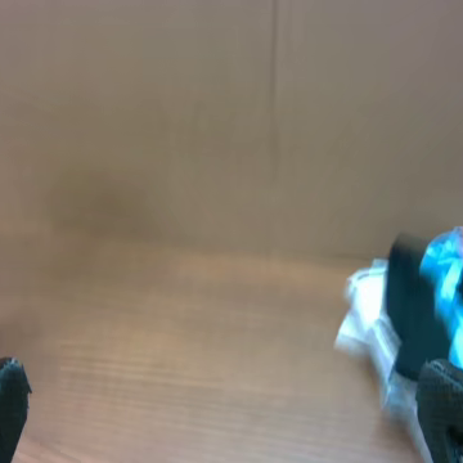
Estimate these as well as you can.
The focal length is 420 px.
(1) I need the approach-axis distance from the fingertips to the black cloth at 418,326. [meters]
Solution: 0.240 meters
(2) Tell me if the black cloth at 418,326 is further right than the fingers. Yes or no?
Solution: yes
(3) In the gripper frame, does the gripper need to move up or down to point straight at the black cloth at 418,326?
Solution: down
